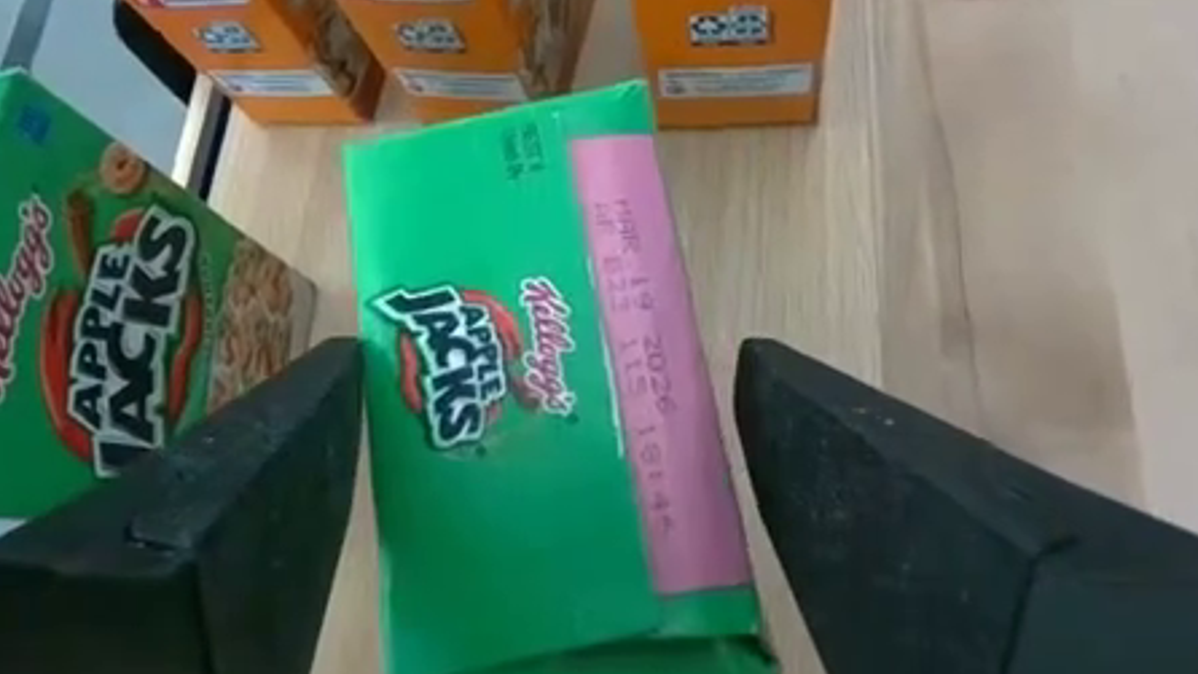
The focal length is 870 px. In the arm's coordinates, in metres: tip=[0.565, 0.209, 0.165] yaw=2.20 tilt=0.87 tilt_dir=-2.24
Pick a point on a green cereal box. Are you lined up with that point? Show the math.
Green cereal box: at (546, 406)
Where the gripper would land if lowered straight down: (552, 374)
Gap right in the picture ≈ 0.001 m
Gap up in the picture ≈ -0.006 m
Picture right, in the arm's axes = (cos(yaw), sin(yaw)) = (cos(2.20), sin(2.20)) = (-0.589, 0.808)
Picture up, in the arm's axes = (-sin(yaw), cos(yaw)) = (-0.808, -0.589)
Move = gap right × picture right + gap up × picture up = 0.001 × (-0.589, 0.808) + (-0.006) × (-0.808, -0.589) = (0.004, 0.004) m
Goal = tip + move = (0.565, 0.209) + (0.004, 0.004) = (0.569, 0.213) m
Distance to move = √(0.004² + 0.004²) = 0.006 m
Lined up (within 0.02 m)? 0.006 < 0.02, so yes
